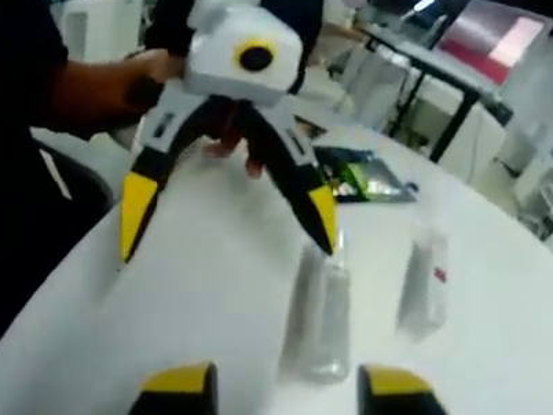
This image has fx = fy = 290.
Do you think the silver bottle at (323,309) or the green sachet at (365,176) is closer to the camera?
The silver bottle.

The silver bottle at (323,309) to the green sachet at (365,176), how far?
23.4 centimetres.

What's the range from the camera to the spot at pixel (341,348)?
16.3 centimetres.

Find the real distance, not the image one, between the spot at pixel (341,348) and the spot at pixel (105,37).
308.9 centimetres.

